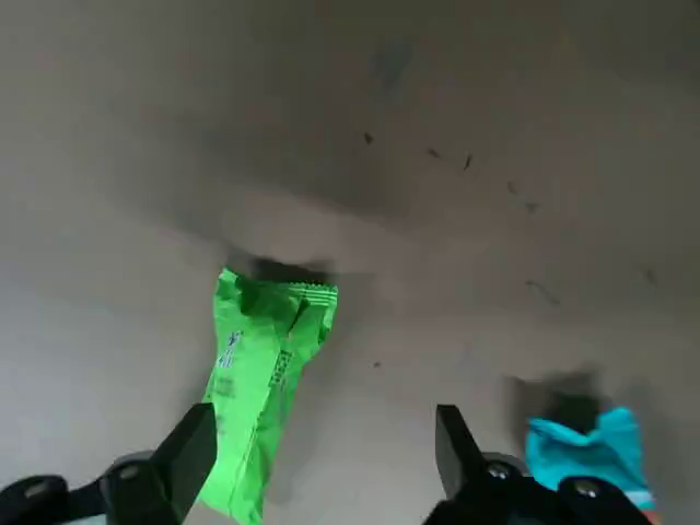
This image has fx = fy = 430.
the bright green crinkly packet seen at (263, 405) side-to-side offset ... Left: 0.029 m
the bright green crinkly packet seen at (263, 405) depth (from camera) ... 0.181 m
